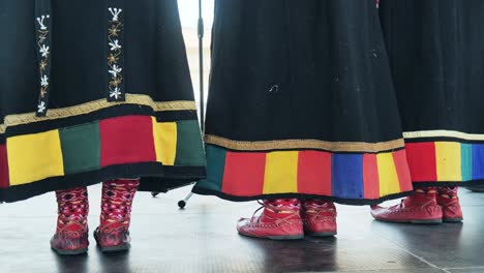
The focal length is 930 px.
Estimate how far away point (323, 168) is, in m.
3.244
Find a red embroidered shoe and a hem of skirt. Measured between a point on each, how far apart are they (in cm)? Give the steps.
Red embroidered shoe: at (116, 215), depth ≈ 305.5 cm
Hem of skirt: at (300, 196), depth ≈ 326.3 cm
Gap across the image ≈ 62.3 cm
Depth gap = 326.3 - 305.5 = 20.8 cm
Distance = √(gap across the image² + depth gap²) = √(62.3² + 20.8²) = 65.7 cm
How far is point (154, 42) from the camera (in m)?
3.061
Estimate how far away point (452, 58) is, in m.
3.568
